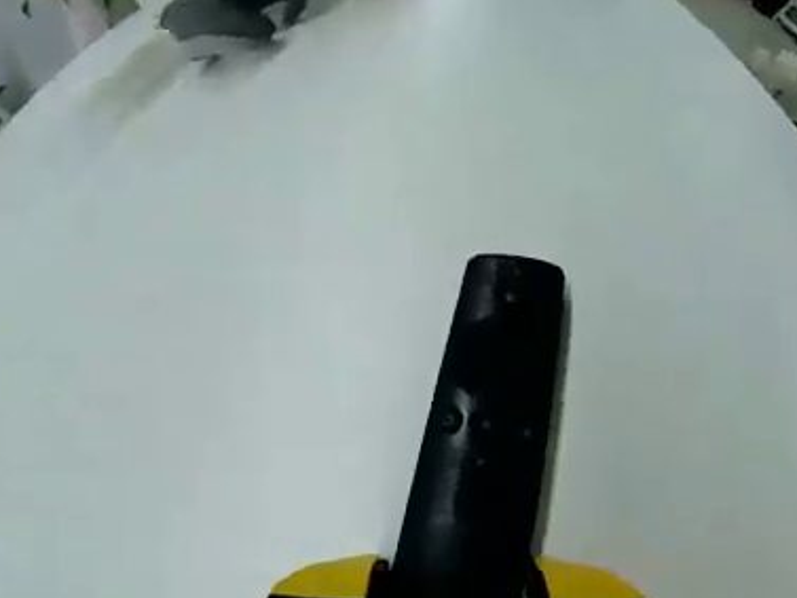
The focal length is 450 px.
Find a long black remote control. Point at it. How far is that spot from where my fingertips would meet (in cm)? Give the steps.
Where the fingertips would meet: at (454, 511), depth ≈ 12.4 cm
Long black remote control: at (461, 563), depth ≈ 10.5 cm
Forward = object depth − fingertip depth = 10.5 − 12.4 = -1.9 cm
Right of the fingertips ≈ 0.2 cm
Down from the fingertips ≈ 0.7 cm
Straight-line distance = √(forward² + right² + down²) = √((-1.9)² + 0.2² + 0.7²) = 2.0 cm
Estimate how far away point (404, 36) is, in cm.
30.9
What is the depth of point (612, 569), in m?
0.123
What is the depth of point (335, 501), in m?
0.137
